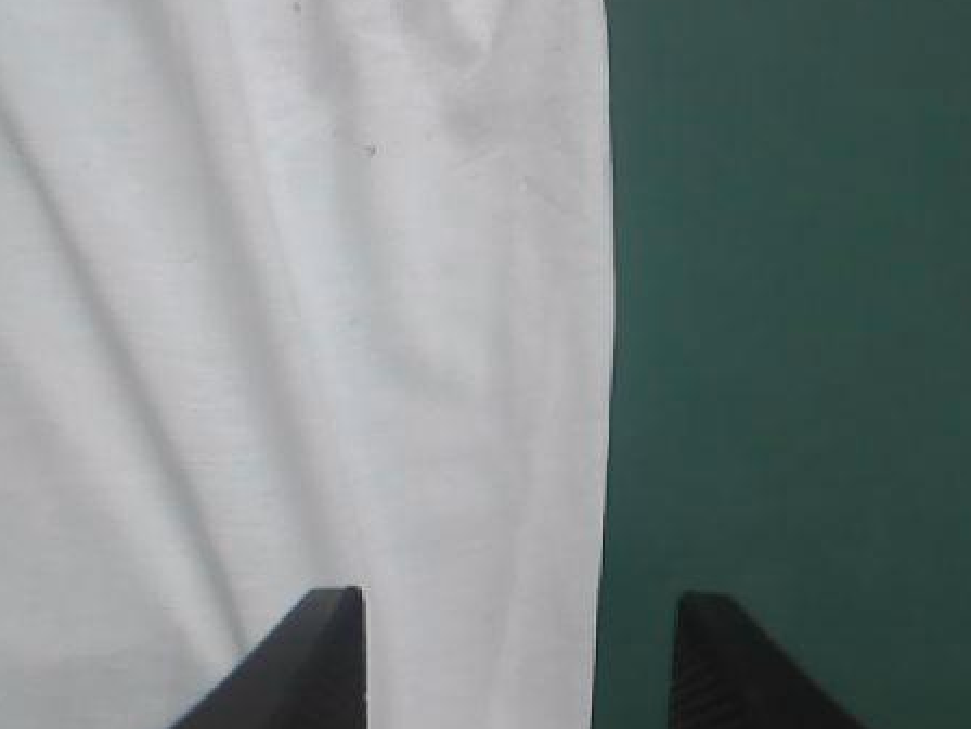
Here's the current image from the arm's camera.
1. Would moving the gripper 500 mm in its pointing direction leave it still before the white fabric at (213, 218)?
Nope.
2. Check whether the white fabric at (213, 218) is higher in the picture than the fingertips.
Yep.
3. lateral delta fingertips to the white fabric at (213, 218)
0.087 m to the left.
